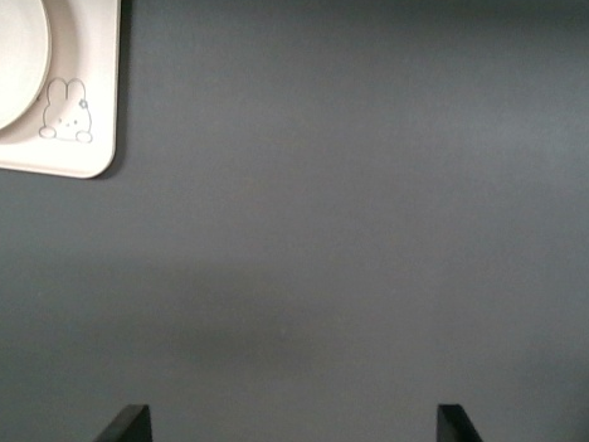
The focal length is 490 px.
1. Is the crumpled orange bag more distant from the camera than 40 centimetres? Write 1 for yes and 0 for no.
not in view
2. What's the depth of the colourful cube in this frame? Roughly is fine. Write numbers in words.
no colourful cube in this image
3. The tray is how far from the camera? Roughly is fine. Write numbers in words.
fifty-one centimetres
